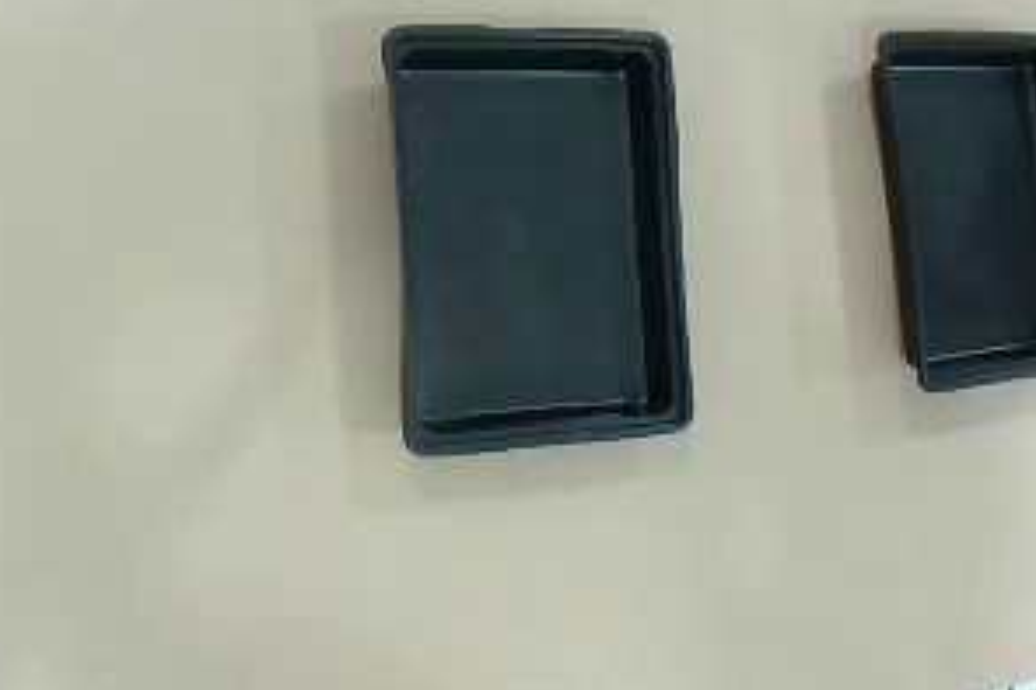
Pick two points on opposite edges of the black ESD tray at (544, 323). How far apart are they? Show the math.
Real size ≈ 19.0 cm
Edge pixels: (529, 33), (549, 443)
Apparent size = √((549 - 529)² + (443 - 33)²) = 410 px
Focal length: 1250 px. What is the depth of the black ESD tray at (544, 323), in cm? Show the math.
Depth = focal length · real size / apparent size = 1250 · 19.0 / 410 = 57.9 cm
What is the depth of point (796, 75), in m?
0.630
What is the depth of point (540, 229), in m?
0.590
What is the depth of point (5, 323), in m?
0.512
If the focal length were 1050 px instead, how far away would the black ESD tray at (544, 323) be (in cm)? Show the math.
Depth = focal length · real size / apparent size = 1050 · 19.0 / 410 = 48.7 cm
